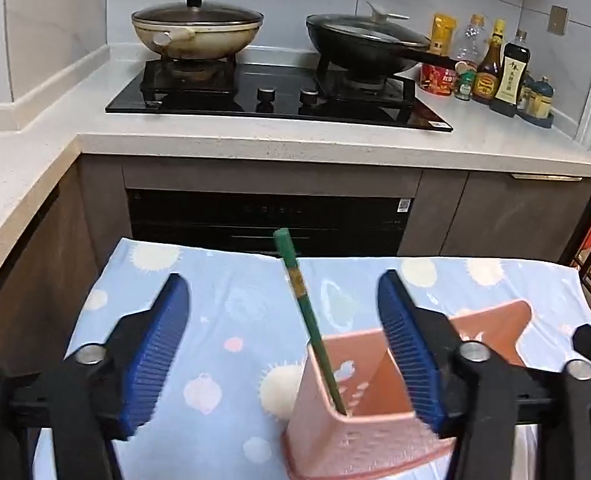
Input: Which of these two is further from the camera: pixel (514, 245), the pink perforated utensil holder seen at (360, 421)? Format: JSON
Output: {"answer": "pixel (514, 245)"}
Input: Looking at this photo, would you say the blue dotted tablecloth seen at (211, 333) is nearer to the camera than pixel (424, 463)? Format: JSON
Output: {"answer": false}
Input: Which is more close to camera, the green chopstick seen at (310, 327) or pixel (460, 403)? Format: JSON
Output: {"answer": "pixel (460, 403)"}
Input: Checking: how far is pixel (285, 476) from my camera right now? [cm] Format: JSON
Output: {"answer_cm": 28.0}
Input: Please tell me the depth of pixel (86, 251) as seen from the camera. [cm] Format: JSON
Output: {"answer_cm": 72.4}
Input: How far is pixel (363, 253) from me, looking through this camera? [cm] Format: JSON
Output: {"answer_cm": 87.5}
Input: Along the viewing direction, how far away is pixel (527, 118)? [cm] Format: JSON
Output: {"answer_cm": 100.4}
